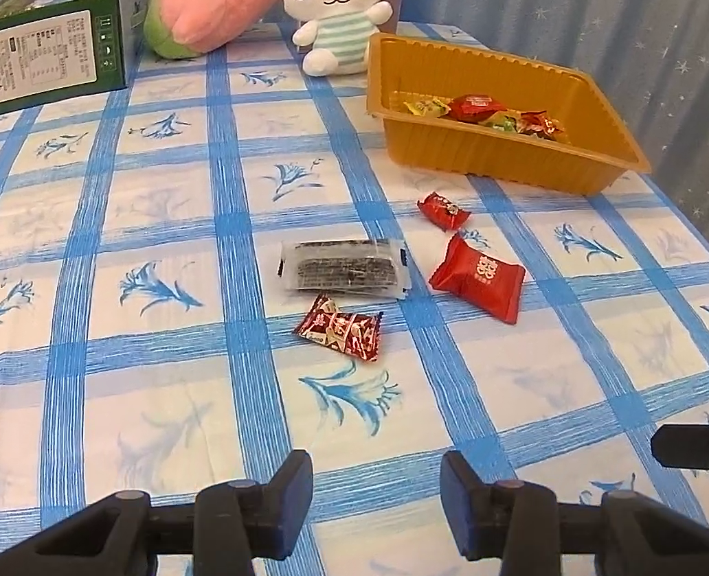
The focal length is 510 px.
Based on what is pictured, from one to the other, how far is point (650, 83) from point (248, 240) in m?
0.987

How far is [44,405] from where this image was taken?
0.872ft

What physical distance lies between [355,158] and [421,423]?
0.910ft

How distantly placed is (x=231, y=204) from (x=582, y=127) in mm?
404

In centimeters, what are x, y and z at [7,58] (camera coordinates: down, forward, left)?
(-28.6, 46.5, 41.6)

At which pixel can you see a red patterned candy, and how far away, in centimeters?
[341, 329], 31.7 centimeters

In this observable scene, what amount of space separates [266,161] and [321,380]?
0.240 meters

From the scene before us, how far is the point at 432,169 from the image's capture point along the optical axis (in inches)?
18.62

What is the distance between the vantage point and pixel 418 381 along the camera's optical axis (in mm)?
308

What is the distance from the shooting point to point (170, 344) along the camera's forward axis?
309 mm

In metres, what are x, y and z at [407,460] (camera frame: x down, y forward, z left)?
(0.095, 0.271, -0.029)

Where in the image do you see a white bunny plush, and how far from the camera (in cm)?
(339,6), 54.5 cm

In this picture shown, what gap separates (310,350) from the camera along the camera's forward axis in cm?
31.7

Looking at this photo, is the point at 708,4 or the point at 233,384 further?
the point at 708,4

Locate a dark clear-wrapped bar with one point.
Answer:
(342, 267)

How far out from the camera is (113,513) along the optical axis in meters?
0.082

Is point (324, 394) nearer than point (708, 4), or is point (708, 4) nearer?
point (324, 394)

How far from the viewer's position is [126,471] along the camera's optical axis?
0.808 feet

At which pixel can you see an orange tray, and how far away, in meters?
(447, 154), 0.452 meters

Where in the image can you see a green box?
(49, 55)

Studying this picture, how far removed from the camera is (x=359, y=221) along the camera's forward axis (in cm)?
41.1

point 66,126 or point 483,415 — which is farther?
point 66,126

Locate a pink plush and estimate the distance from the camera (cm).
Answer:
(214, 20), 56.3 cm
